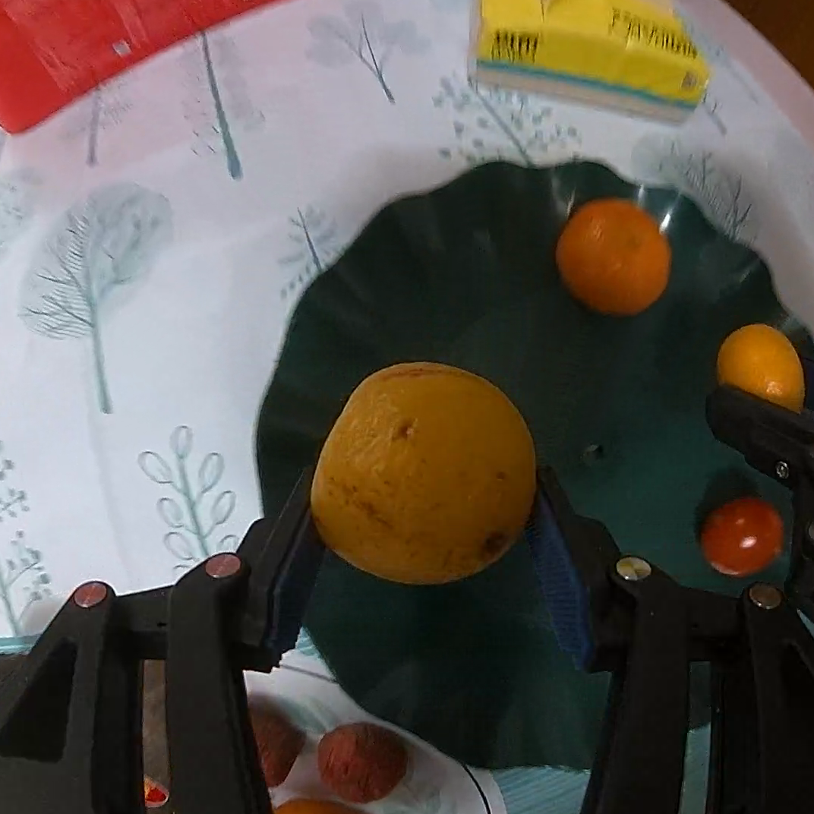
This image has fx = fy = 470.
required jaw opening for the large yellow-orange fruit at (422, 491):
4.8 centimeters
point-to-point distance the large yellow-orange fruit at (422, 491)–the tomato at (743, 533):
13.2 centimeters
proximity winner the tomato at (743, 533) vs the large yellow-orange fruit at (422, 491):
the large yellow-orange fruit
